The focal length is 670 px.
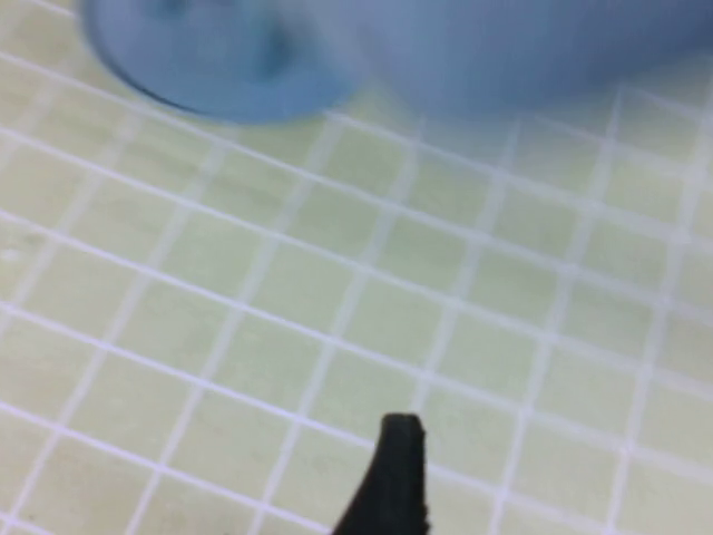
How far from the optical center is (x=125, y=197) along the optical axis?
1.136 feet

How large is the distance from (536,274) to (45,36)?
301 mm

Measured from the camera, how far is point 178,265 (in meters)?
0.334

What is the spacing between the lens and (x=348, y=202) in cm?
35.6

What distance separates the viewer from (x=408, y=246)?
13.74 inches

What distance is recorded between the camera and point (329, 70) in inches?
15.08

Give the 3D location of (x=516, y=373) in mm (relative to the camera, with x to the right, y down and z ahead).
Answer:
(82, 47, 327)

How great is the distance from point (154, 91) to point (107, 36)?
46mm

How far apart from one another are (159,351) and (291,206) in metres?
0.099

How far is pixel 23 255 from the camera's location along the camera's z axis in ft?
1.089

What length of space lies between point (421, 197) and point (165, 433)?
0.575 ft

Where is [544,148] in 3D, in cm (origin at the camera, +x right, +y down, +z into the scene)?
(11.0, -7.2, 38.0)

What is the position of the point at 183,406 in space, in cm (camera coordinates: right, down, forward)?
(-7.5, 5.9, 30.9)

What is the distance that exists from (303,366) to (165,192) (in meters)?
0.117

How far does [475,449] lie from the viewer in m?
0.310

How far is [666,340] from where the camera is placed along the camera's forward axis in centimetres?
34.2

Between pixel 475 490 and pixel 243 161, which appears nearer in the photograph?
pixel 475 490

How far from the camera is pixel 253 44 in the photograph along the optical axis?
0.353 metres

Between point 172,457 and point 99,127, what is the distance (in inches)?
7.06

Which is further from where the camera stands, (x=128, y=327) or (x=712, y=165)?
(x=712, y=165)

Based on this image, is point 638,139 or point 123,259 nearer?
point 123,259
